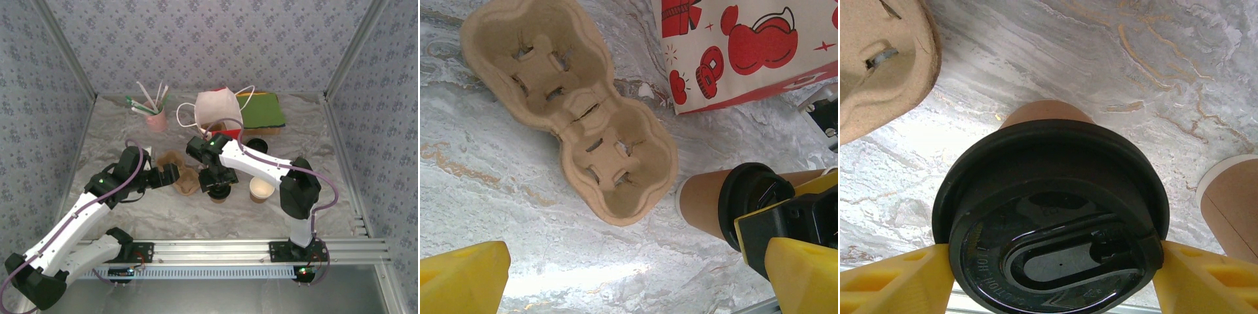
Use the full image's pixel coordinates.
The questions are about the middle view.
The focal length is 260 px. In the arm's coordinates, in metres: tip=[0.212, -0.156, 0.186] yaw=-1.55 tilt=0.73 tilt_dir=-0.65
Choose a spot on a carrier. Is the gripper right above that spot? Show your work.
Carrier: at (570, 104)
Spot straight below the gripper: (548, 210)
Gap right in the image ≈ 0.006 m
Gap up in the image ≈ 0.091 m
Image right, in the arm's axes = (cos(yaw), sin(yaw)) = (cos(-1.55), sin(-1.55)) = (0.021, -1.000)
Image up, in the arm's axes = (-sin(yaw), cos(yaw)) = (1.000, 0.021)
Move = gap right · image right + gap up · image up = 0.006 · (0.021, -1.000) + 0.091 · (1.000, 0.021) = (0.091, -0.004) m
Target = tip + move = (0.212, -0.156) + (0.091, -0.004) = (0.303, -0.160) m
Length of the move = √(0.091² + (-0.004)²) = 0.091 m
Lined up (within 0.02 m)? 0.091 ≥ 0.02, so no
